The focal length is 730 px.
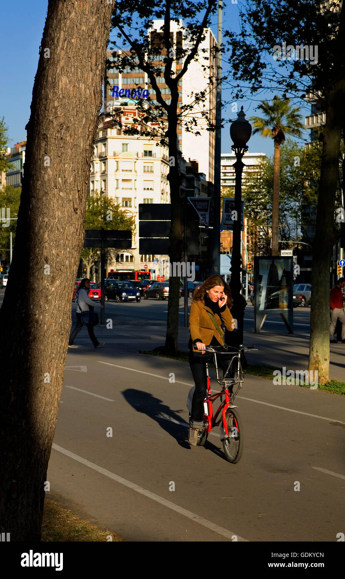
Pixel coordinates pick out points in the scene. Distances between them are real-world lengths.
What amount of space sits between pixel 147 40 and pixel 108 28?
14.4m

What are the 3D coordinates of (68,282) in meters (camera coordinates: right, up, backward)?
(-0.57, 0.04, -4.04)

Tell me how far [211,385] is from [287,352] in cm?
628

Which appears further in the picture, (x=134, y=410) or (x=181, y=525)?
(x=134, y=410)

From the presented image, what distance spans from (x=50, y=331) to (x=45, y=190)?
758 mm

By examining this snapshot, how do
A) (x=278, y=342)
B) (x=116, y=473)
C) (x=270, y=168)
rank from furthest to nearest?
(x=270, y=168) > (x=278, y=342) > (x=116, y=473)

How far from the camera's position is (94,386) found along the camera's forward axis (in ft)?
41.3

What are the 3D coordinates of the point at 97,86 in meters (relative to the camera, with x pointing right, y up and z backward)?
(-0.42, 1.14, -4.12)

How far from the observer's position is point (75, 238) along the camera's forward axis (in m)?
4.04

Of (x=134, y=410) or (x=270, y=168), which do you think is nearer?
(x=134, y=410)

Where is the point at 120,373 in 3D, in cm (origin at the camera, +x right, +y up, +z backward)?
(-101, -163, -1427)

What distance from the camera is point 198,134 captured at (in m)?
18.8

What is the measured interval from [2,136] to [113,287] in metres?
14.9

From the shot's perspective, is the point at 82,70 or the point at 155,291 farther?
the point at 155,291

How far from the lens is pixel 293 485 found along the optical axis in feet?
21.7

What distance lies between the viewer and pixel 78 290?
19.3m

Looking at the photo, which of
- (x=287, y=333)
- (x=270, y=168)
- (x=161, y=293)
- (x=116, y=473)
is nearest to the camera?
(x=116, y=473)

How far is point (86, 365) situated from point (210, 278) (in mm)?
8262

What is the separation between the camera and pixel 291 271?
24781 mm

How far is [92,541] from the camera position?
15.9 ft

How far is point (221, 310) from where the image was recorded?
7.78 meters

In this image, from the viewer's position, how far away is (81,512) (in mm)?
5660

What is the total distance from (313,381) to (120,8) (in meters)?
10.0
